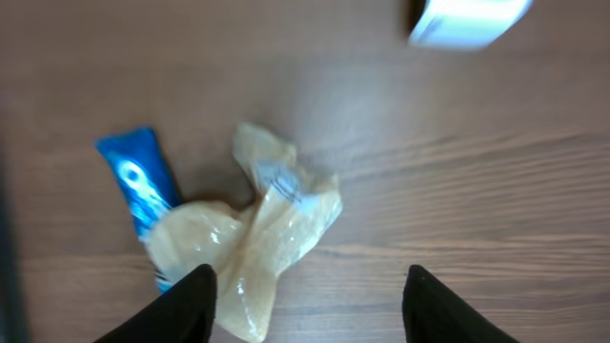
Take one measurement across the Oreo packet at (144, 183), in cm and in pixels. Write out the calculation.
Real span ~ 9.5 cm
Edges: (122, 134), (160, 217)
Apparent span = sqrt((160 - 122)**2 + (217 - 134)**2) = 91 px
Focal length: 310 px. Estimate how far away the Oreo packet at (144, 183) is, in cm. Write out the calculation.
Depth = focal length * real span / apparent span = 310 * 9.5 / 91 = 32.4 cm
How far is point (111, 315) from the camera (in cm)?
35.0
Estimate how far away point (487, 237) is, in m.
0.366
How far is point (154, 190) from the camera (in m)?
0.307
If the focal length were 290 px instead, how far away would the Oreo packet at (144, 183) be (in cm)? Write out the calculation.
Depth = focal length * real span / apparent span = 290 * 9.5 / 91 = 30.3 cm
